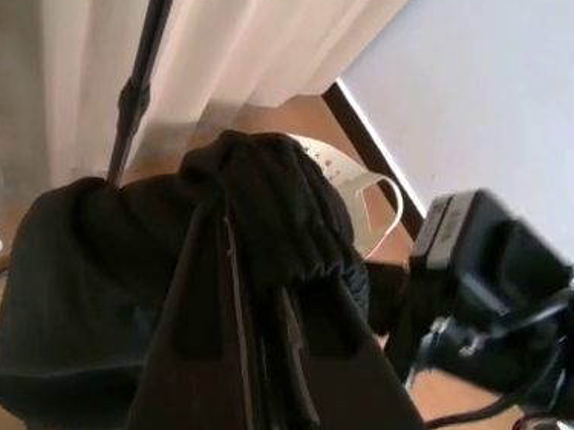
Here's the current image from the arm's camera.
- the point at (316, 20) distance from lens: 1.22 m.
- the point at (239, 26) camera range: 0.95 m.
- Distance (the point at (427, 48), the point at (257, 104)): 0.51 m.
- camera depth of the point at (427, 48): 1.41 m.
